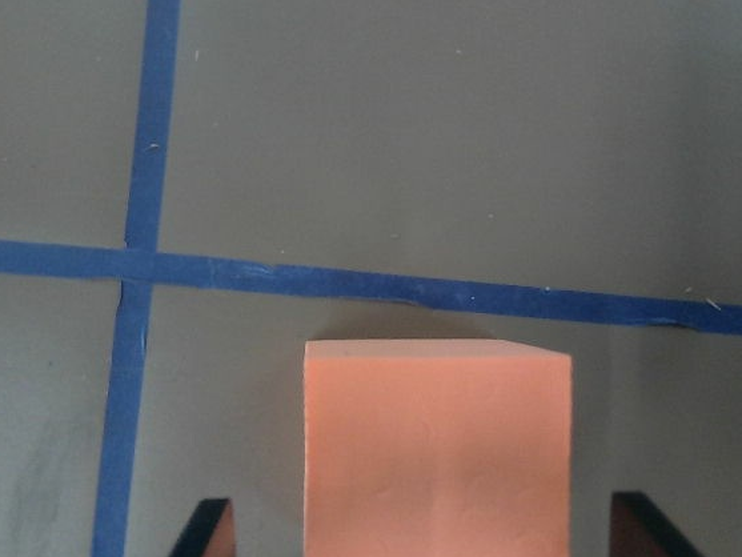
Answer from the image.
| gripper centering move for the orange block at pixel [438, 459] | 0.1 in to the right and 0.9 in up |
